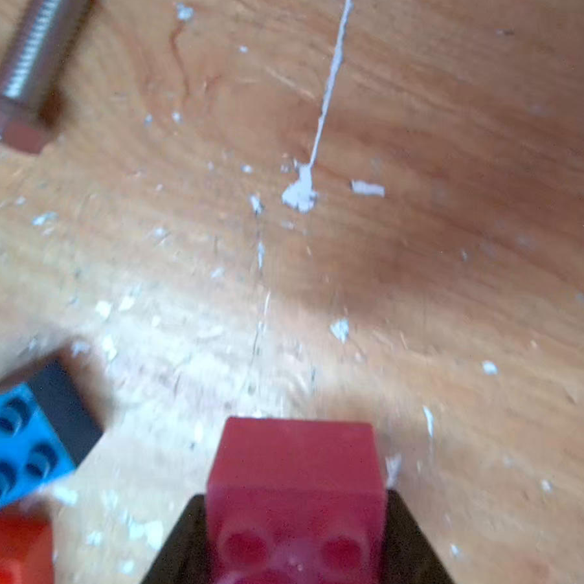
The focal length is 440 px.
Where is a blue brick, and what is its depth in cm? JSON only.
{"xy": [29, 434], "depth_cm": 13.8}
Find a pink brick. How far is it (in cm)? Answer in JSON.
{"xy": [296, 485], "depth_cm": 7.2}
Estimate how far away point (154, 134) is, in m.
0.135
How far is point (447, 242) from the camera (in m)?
0.137
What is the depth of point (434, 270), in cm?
13.9
